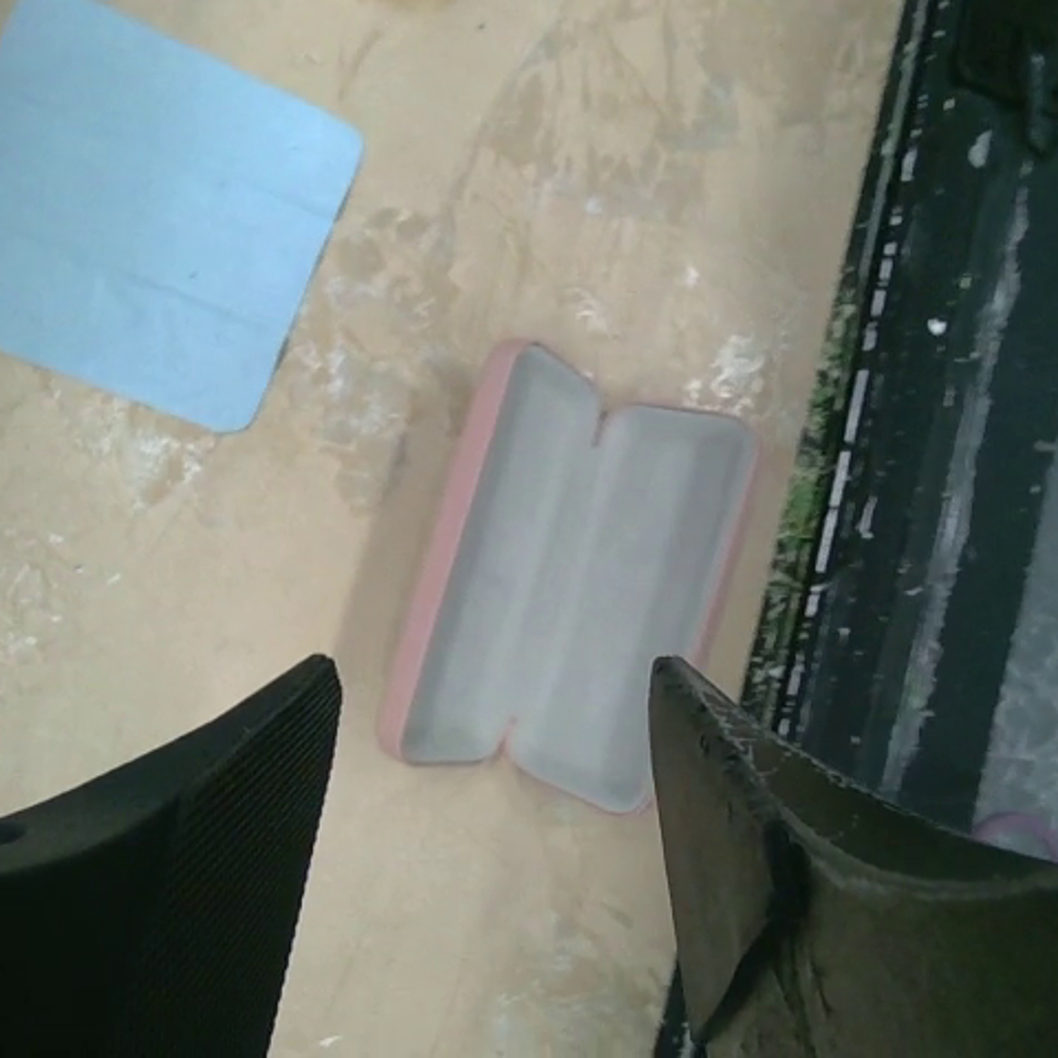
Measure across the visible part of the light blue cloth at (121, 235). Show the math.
Actual size ≈ 13.7 cm
Edge pixels: (65, 373), (196, 52)
Size in the image = √((196 - 65)² + (373 - 52)²) = 347 px
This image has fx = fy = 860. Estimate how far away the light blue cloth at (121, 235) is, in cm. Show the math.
Distance from the camera = focal length · actual size / size in the image = 860 · 13.7 / 347 = 34.0 cm
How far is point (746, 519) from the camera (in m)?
0.340
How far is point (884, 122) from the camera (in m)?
0.408
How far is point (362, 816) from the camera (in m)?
0.353
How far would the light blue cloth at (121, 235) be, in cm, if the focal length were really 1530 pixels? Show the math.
Distance from the camera = focal length · actual size / size in the image = 1530 · 13.7 / 347 = 60.4 cm
